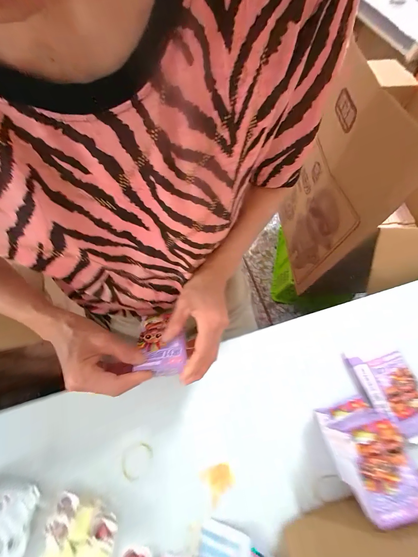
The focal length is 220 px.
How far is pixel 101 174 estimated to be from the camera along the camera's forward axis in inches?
7.42

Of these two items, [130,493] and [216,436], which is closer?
[130,493]

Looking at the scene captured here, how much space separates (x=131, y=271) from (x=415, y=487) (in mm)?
402

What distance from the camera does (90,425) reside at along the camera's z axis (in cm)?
37.1

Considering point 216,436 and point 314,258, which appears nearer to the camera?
point 216,436

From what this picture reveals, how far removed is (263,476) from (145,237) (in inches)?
15.22

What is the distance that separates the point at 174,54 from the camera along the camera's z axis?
14.2cm

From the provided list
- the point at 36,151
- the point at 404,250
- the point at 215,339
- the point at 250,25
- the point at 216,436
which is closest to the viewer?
the point at 250,25

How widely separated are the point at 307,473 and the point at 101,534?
0.940 ft

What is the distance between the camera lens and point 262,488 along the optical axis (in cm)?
32.7

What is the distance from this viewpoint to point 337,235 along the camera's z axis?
0.628 m

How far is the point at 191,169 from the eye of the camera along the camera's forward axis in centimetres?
19.1

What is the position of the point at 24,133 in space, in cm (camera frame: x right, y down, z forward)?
(-12.9, -10.1, 15.7)

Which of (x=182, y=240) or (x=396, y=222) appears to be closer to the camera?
(x=182, y=240)

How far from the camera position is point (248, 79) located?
16.2cm

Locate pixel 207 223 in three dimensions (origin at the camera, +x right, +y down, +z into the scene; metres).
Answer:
(-0.002, -0.056, 0.230)

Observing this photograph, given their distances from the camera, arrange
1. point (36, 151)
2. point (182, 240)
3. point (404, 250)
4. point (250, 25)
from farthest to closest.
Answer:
point (404, 250)
point (182, 240)
point (36, 151)
point (250, 25)

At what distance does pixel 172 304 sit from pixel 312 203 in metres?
0.616

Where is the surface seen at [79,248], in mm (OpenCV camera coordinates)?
(-132, -30, 228)

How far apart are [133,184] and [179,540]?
42.8cm

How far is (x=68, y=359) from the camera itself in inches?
9.75

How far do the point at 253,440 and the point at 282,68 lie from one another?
1.571 feet

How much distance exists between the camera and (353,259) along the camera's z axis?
1.898 feet
